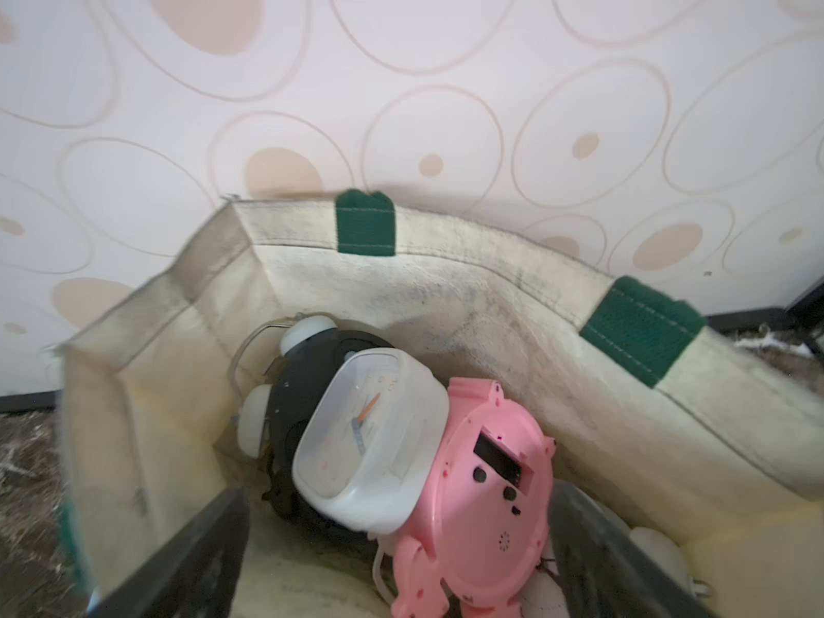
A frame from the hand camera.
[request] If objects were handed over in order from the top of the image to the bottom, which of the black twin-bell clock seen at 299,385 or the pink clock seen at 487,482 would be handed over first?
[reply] The black twin-bell clock
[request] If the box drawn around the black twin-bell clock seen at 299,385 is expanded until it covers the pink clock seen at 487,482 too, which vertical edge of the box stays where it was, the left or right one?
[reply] Left
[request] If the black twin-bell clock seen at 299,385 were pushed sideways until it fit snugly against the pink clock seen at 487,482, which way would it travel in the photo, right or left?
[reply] Right
